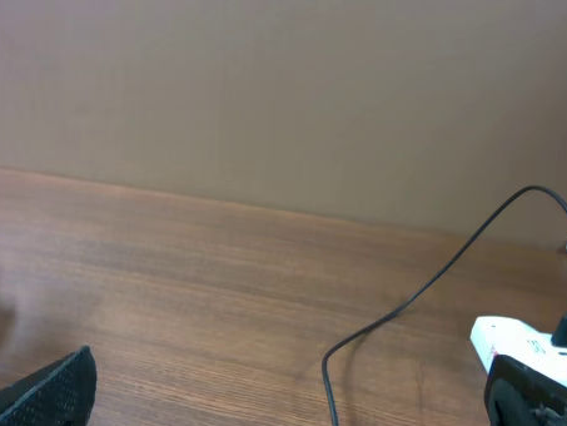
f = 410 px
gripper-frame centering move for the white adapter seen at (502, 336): 18 centimeters right, 16 centimeters down
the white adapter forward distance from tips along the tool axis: 20 centimeters
